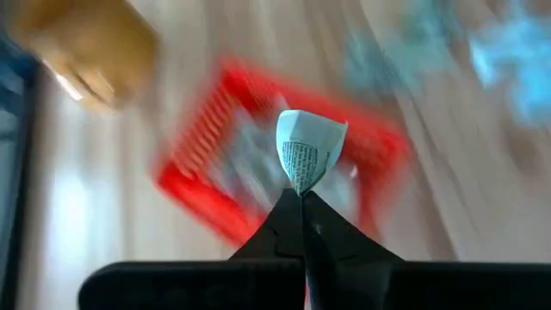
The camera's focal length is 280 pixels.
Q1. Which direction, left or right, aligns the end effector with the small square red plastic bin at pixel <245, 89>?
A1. left

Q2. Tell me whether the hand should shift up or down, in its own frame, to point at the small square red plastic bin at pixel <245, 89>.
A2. up

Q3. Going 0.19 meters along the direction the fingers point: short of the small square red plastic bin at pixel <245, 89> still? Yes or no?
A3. no

